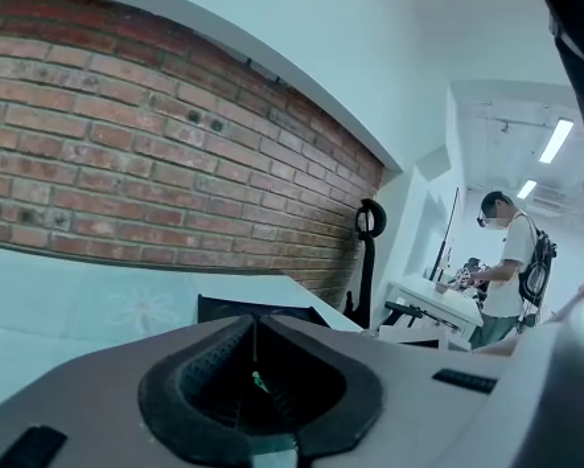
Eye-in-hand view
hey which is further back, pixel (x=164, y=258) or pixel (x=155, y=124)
Pixel (x=164, y=258)
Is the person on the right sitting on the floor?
No, they are standing.
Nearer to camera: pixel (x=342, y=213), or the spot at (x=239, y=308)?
The spot at (x=239, y=308)
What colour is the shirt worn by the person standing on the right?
The person's shirt is white.
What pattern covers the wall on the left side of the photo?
It has rows of reddish bricks separated by lighter mortar lines.
